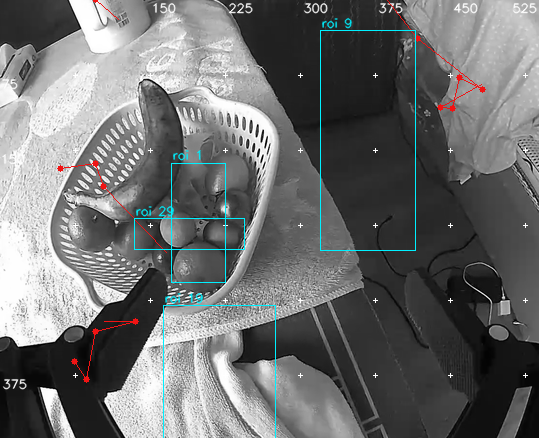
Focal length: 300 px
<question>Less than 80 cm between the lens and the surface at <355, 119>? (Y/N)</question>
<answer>N.</answer>
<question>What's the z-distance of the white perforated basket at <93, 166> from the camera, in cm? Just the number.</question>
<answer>22.7</answer>
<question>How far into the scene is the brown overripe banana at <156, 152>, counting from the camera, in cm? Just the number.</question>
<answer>20.1</answer>
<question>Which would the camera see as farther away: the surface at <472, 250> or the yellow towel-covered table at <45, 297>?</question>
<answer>surface at <472, 250></answer>
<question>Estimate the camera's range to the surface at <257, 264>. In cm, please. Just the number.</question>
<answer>24.2</answer>
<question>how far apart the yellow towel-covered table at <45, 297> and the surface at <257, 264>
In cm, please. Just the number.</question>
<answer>22.4</answer>
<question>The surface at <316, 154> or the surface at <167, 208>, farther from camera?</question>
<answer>surface at <316, 154></answer>
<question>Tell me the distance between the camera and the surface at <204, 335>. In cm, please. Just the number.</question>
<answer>21.6</answer>
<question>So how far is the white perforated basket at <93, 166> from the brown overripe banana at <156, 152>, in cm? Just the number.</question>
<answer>7.8</answer>
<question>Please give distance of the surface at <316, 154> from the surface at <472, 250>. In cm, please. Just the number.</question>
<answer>71.0</answer>
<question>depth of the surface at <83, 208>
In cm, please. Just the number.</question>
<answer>19.5</answer>
